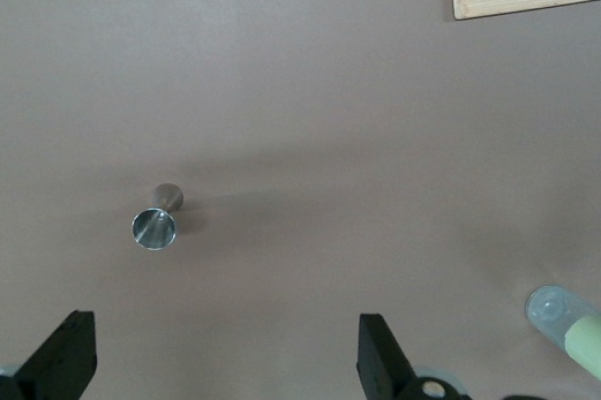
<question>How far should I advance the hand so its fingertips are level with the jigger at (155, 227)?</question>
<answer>Approximately 33.1 centimetres</answer>
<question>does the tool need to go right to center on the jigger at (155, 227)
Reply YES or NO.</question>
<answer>NO</answer>
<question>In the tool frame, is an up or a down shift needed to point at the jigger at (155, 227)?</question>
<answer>Down</answer>
